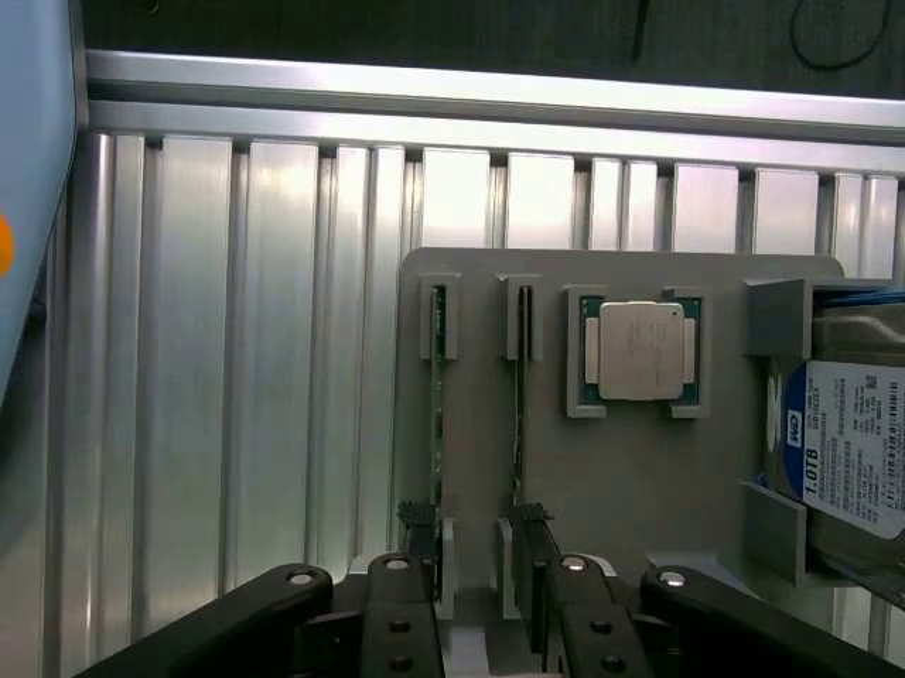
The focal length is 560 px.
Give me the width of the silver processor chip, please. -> Somewhere near 1.5 inches.
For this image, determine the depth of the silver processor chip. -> 9.6 inches, roughly.
